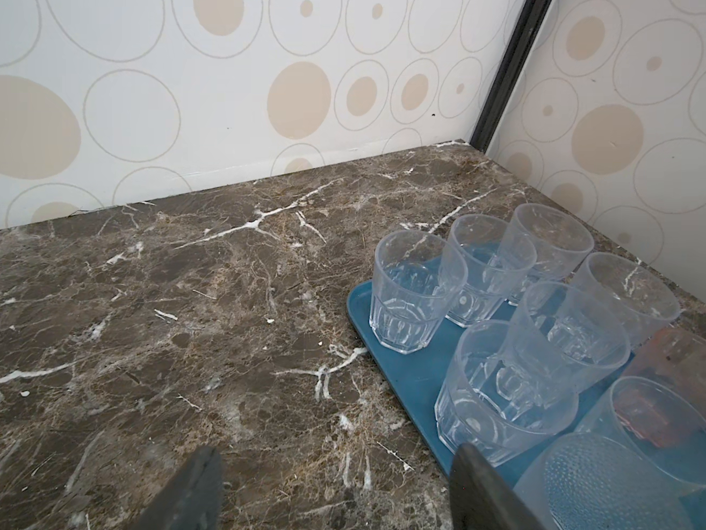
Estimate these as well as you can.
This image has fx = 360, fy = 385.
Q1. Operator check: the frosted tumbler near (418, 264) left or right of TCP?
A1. Pretty sure it's right.

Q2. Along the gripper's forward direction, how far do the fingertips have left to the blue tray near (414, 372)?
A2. Still 20.5 cm.

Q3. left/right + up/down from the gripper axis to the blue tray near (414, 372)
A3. The in-plane displacement from the gripper axis to the blue tray near (414, 372) amounts to 7.9 cm to the right and 16.2 cm down.

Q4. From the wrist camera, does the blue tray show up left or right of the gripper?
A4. Right, judging by the image.

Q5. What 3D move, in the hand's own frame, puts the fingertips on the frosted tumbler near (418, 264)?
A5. Shift 8.8 cm to the right, 8.6 cm down and 26.9 cm forward.

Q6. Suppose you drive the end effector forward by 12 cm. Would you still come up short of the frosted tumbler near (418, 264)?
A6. yes

